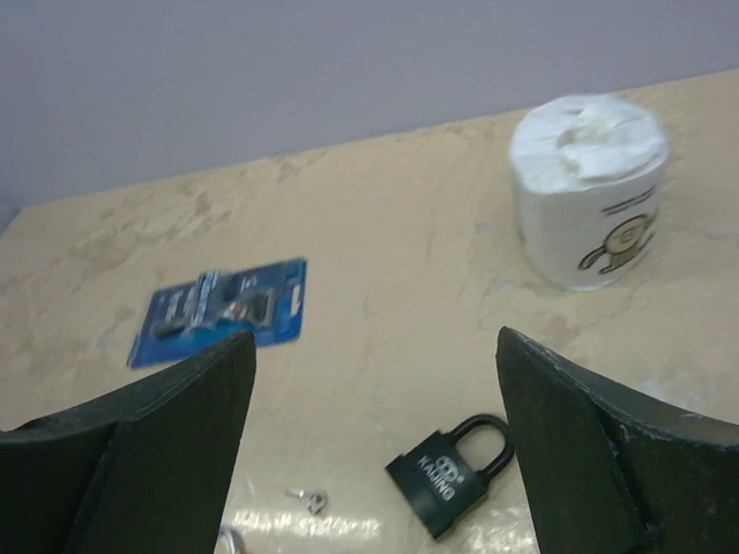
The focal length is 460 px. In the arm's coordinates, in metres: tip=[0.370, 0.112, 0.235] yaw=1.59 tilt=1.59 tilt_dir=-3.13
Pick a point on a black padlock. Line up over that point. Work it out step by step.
Black padlock: at (440, 485)
Spot straight below the gripper: (473, 499)
Error right in the picture ≈ -0.019 m
Error up in the picture ≈ 0.009 m
Picture right, in the arm's axes = (cos(yaw), sin(yaw)) = (cos(1.59), sin(1.59)) = (-0.019, 1.000)
Picture up, in the arm's axes = (-sin(yaw), cos(yaw)) = (-1.000, -0.019)
Move = error right × picture right + error up × picture up = -0.019 × (-0.019, 1.000) + 0.009 × (-1.000, -0.019) = (-0.009, -0.019) m
Goal = tip + move = (0.370, 0.112) + (-0.009, -0.019) = (0.361, 0.093) m
Distance to move = √((-0.009)² + (-0.019)²) = 0.021 m
Lined up already (within 0.02 m)? 0.021 ≥ 0.02, so no
